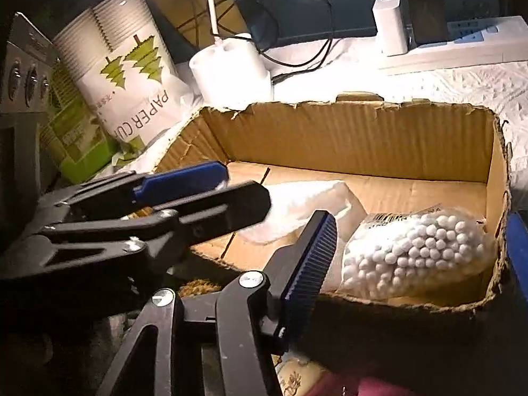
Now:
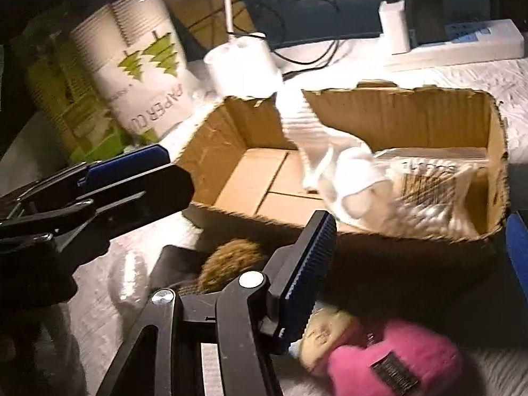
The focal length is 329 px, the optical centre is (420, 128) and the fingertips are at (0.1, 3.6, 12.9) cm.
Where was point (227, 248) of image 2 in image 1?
[193, 284]
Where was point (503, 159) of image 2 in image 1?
[505, 200]
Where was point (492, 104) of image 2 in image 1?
[495, 124]
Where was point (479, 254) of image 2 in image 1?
[468, 320]
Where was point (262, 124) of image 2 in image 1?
[241, 137]
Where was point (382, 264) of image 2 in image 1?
[361, 315]
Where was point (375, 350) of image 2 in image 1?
out of view
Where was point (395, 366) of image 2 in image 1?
out of view
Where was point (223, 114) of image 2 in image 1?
[199, 126]
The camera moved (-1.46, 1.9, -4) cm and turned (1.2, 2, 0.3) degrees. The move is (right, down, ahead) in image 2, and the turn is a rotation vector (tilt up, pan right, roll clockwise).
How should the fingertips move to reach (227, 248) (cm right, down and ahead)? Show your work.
In image 1: (193, 284)
Lens distortion: too large to triangulate
Depth ~ 16.2 cm
Right of the camera ~ -11.5 cm
Down from the camera ~ 7.2 cm
Offset = (right, down, depth) - fingertips = (-11.5, 7.2, 16.2) - (0.1, 3.6, 12.9) = (-11.6, 3.6, 3.3) cm
If I closed now, would that point be between the fingertips? no
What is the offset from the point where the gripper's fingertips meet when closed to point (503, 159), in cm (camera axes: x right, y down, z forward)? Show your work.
In image 1: (505, 200)
Lens distortion: small
Corrected for the turn = (505, 200) rotated by (-1.2, -2, -0.3) degrees = (494, 206)
Shift in y = 206 - 159 = 47 px
Pixels from centre = 206 - 128 = 78 px
Depth = (focal length * move down - pixels from centre * move ahead) / shift = (329 * 1.9 - 78 * (-4)) / 47 = (625.1 - (-312)) / 47 = 937.1 / 47 = 19.9 cm
Right of the camera ~ 5.2 cm
Down from the camera ~ 2.0 cm
Offset = (right, down, depth) - fingertips = (5.2, 2.0, 19.9) - (0.1, 3.6, 12.9) = (5.1, -1.6, 7.0) cm
If I closed now, would that point be between the fingertips? no
